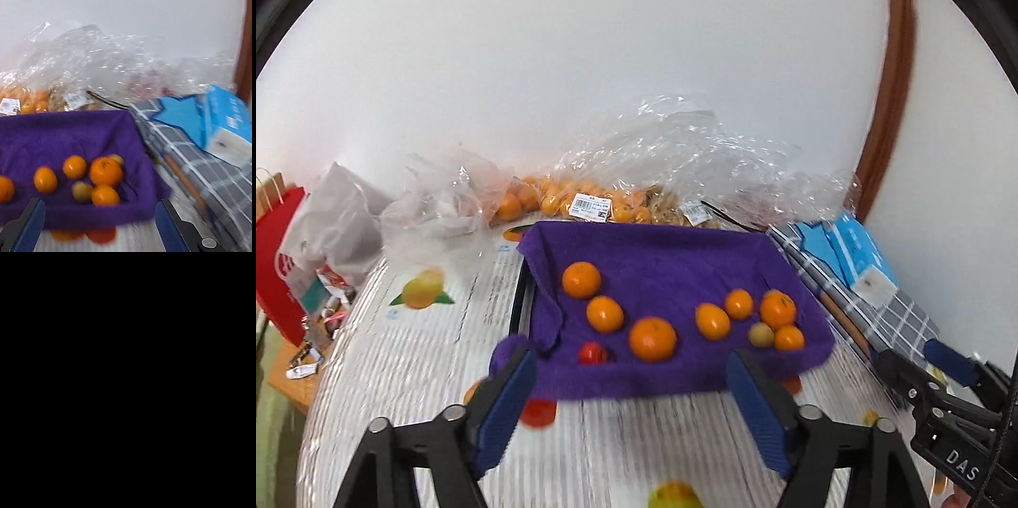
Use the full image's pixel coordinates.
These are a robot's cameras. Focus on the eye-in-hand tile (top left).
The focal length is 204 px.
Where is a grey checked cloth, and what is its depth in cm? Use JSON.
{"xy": [244, 182], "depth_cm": 26.8}
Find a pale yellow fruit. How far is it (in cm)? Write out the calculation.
Location: (81, 191)
Edge pixels: (71, 189), (91, 194)
Size in pixels = √((91 − 71)² + (194 − 189)²) = 21 px
Actual size ≈ 2.6 cm
Depth = focal length × actual size / size in pixels = 204 × 2.6 / 21 = 25.3 cm
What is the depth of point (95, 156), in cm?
32.3
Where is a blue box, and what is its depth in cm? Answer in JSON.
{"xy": [228, 126], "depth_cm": 26.6}
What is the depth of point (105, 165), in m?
0.266
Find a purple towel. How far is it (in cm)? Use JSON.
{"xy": [57, 129], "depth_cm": 38.1}
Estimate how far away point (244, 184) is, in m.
0.263
